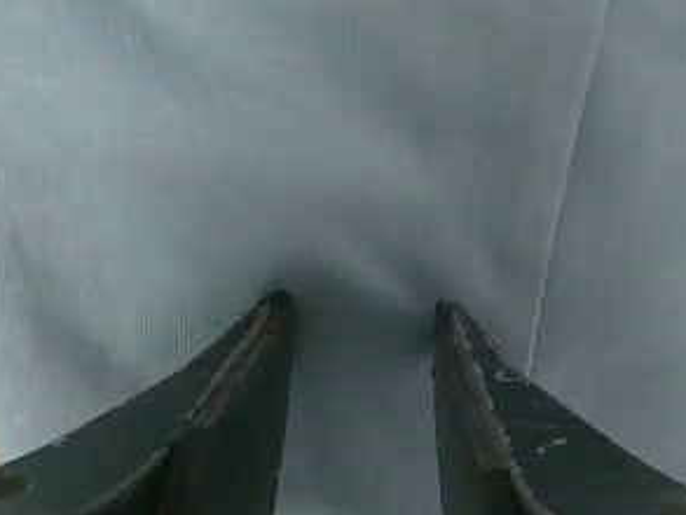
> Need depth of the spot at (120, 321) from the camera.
Approximately 14.8 centimeters
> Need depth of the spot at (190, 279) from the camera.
Approximately 14.8 centimeters
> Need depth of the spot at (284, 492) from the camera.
Approximately 16.1 centimeters
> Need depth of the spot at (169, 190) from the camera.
Approximately 14.2 centimeters
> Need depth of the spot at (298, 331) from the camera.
Approximately 15.4 centimeters
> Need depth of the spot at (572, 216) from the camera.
Approximately 14.9 centimeters
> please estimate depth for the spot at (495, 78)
Approximately 14.3 centimeters
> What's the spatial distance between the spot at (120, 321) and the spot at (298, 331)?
Approximately 2.9 centimeters
